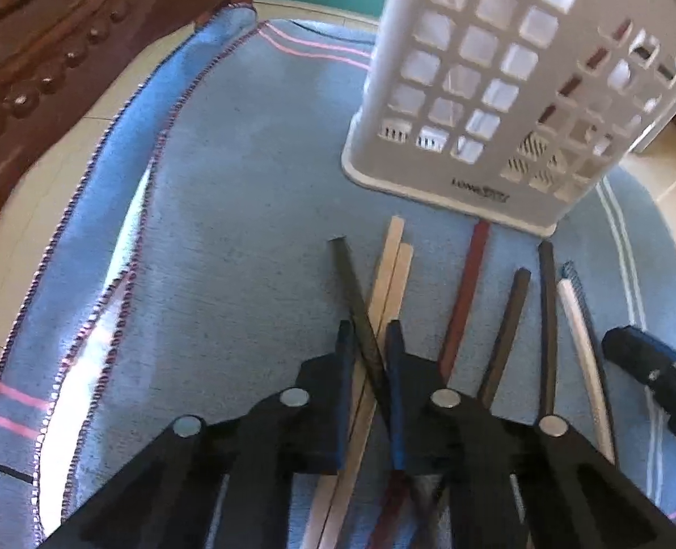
[INFO] the point at (412, 451) z distance from camera: 7 cm.
[INFO] the white holder located at (502, 68) camera depth: 11 cm.
[INFO] distance between the black chopstick located at (356, 294) and the white holder located at (502, 68): 11 cm.
[INFO] closest to lens, the point at (311, 506) or the point at (150, 93): The point at (311, 506).
[INFO] depth separation the point at (304, 385) to the black chopstick located at (356, 294): 5 cm.
[INFO] nearer to lens (the point at (131, 341) / the point at (470, 342)): The point at (131, 341).
